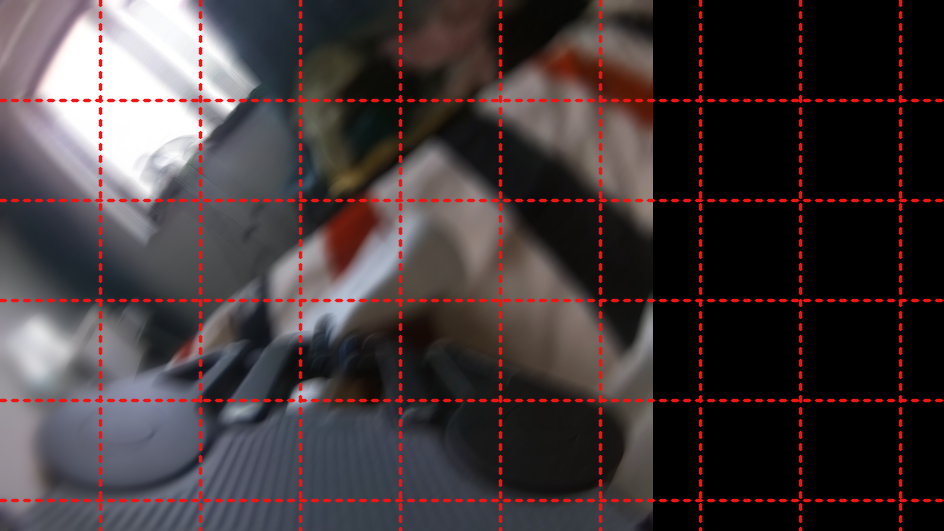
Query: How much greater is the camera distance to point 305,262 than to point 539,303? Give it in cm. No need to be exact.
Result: 26 centimeters
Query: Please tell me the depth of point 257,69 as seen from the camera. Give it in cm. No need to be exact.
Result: 116 centimeters
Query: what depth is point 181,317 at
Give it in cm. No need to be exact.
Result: 185 centimeters
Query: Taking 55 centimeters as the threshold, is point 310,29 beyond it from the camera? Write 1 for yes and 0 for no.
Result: 1
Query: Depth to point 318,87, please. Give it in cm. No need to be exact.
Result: 105 centimeters
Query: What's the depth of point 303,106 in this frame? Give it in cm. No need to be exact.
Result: 112 centimeters
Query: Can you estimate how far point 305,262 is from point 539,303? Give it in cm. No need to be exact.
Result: 33 centimeters
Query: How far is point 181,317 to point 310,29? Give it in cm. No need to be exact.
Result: 188 centimeters
